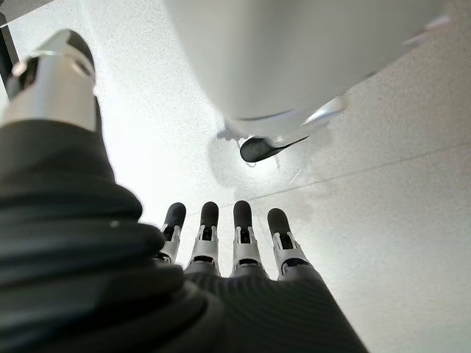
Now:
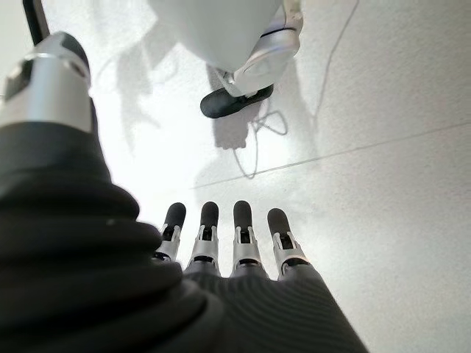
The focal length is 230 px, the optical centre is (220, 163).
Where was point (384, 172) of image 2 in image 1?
[335, 199]
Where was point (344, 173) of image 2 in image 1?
[300, 201]
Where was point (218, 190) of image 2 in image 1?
[188, 221]
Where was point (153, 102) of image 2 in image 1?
[123, 141]
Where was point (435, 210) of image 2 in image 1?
[383, 232]
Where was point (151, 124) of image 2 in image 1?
[122, 162]
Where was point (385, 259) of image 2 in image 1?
[342, 277]
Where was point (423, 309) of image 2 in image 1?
[380, 321]
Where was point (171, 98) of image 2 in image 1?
[139, 137]
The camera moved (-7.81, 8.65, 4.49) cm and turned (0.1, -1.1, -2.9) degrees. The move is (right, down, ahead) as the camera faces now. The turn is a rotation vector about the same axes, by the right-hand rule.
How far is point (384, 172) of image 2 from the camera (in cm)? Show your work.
In image 1: (335, 199)
Lens distortion: too large to triangulate
Depth ≈ 54.7 cm
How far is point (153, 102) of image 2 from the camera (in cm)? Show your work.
In image 1: (123, 141)
Lens distortion: small
Without the rotation = (123, 141) rotated by (-0.1, 1.1, 2.9) degrees = (129, 137)
Shift in y = 137 - 102 = 35 px
Pixels from centre = 137 - 163 = -26 px
Depth = (focal length * move down - pixels from centre * move ahead) / shift = (230 * 8.65 - (-26) * 4.49) / 35 = (1989.5 - (-116.74)) / 35 = 2106.24 / 35 = 60.2 cm
